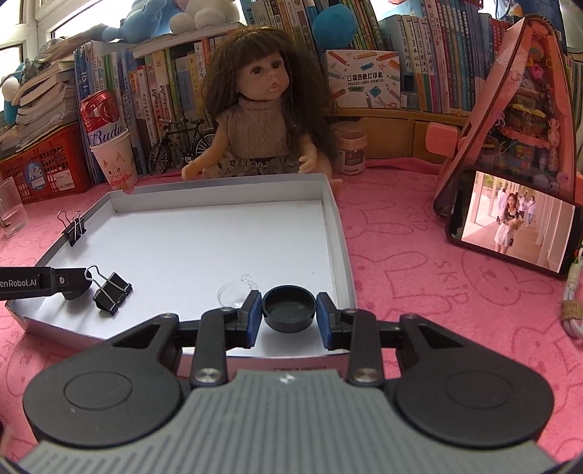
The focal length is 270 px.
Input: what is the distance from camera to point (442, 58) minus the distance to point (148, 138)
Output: around -11.2cm
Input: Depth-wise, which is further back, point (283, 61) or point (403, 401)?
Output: point (283, 61)
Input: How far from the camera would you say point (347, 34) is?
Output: around 33.4cm
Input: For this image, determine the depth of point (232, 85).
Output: around 30.1cm
